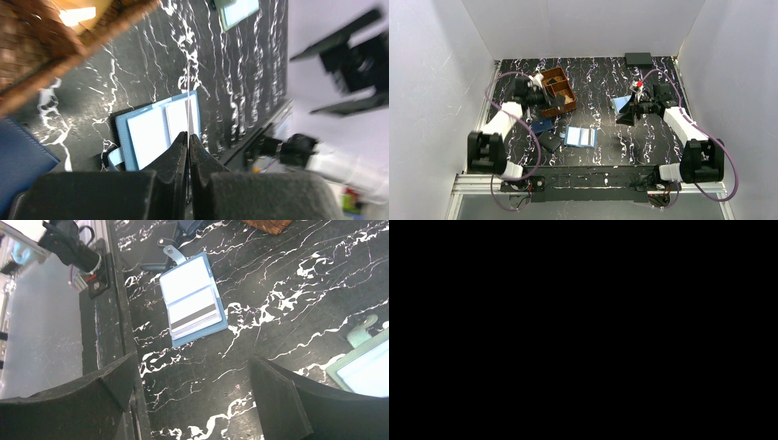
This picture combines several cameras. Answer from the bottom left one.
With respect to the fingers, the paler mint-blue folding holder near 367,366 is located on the right.
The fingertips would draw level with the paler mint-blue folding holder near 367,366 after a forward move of 0.026 m.
